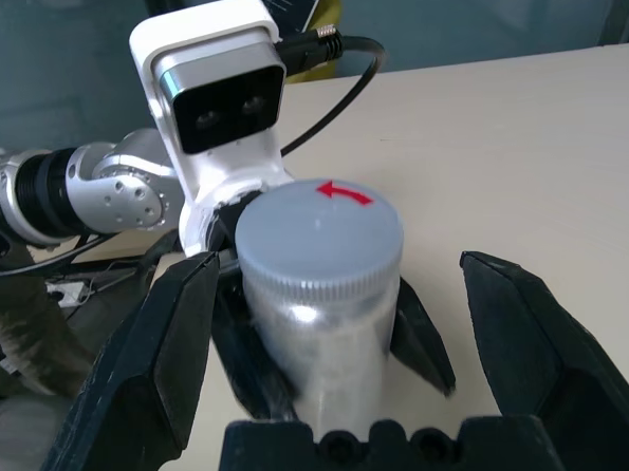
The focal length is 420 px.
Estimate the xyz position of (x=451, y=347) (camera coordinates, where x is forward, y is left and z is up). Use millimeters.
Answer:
(279, -92, -75)

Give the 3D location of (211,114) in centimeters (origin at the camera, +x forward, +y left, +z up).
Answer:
(15.4, 3.8, 4.5)

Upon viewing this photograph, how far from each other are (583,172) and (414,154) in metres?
0.17

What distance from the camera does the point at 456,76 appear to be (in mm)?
663

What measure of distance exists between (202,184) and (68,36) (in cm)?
126.9

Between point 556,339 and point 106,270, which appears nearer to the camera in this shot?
point 556,339

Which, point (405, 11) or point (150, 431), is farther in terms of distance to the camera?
point (405, 11)

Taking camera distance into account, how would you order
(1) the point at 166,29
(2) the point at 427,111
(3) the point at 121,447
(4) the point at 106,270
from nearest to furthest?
(3) the point at 121,447, (1) the point at 166,29, (2) the point at 427,111, (4) the point at 106,270

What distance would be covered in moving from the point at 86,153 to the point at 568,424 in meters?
0.26

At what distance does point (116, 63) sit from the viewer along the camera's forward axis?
3.920 feet

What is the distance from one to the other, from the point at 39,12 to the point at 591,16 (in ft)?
4.83

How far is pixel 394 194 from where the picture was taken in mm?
428

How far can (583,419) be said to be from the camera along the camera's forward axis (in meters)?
0.07

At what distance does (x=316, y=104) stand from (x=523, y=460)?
62.6 centimetres

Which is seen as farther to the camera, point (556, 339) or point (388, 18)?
point (388, 18)

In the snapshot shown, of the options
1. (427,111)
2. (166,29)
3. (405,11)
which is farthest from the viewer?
(405,11)

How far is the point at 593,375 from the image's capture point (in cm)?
7.3

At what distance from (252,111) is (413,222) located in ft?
0.84

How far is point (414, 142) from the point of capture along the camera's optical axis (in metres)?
0.51

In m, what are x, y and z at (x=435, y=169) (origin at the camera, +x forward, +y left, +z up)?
(0.456, -0.131, 0.072)

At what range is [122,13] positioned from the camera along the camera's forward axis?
3.663 ft

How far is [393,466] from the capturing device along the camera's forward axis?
0.183 feet

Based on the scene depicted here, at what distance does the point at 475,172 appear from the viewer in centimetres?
44.2
